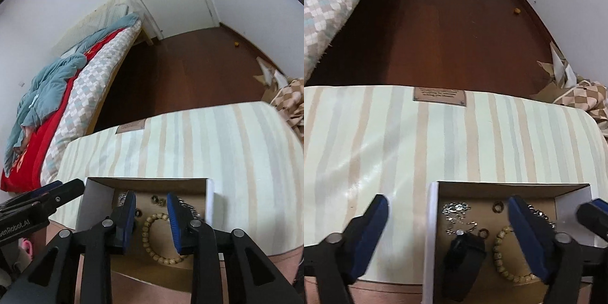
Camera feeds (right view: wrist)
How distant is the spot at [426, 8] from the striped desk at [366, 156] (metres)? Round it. The distance is about 1.25 metres.
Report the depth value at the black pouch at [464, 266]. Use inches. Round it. The black pouch at [464, 266] sits about 6 inches away.
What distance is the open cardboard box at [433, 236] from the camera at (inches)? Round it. 6 inches.
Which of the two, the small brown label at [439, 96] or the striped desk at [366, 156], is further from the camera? It's the small brown label.
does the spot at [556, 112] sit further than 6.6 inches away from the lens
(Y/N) Y.
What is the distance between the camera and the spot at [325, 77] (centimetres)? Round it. That's 75 centimetres.
